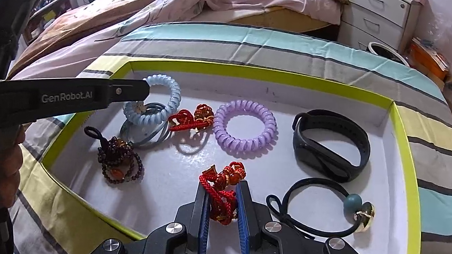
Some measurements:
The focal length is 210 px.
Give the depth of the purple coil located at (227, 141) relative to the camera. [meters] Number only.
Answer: 0.158
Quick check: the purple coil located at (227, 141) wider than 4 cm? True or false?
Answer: true
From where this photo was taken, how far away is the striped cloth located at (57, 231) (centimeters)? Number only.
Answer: 12.2
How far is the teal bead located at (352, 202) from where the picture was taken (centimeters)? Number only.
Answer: 11.0
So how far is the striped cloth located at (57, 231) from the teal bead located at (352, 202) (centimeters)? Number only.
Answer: 23.0
